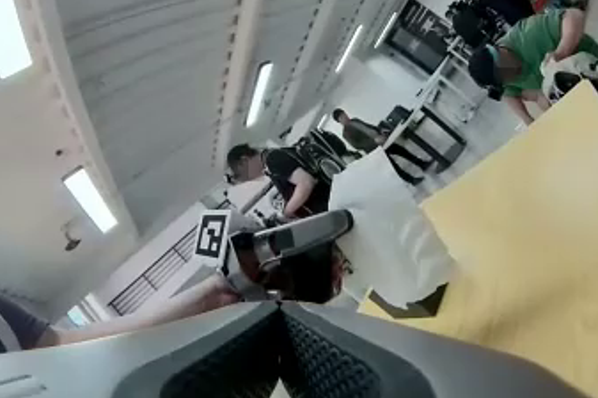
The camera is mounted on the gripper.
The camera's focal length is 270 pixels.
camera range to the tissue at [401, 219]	22.8 centimetres
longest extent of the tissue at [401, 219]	14.4 centimetres
